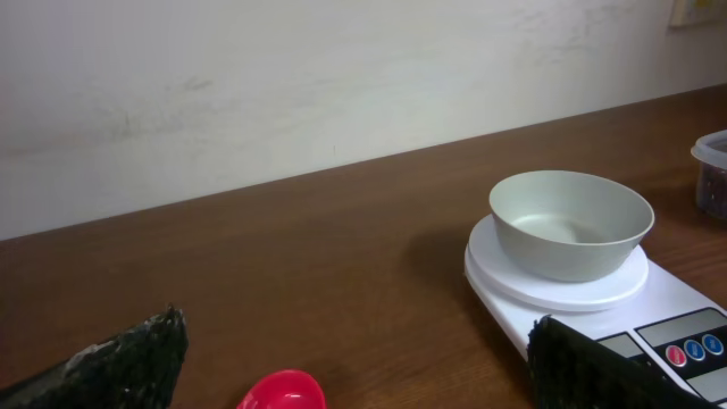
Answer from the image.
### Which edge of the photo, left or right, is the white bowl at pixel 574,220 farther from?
left

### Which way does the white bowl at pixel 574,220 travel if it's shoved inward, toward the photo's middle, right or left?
left

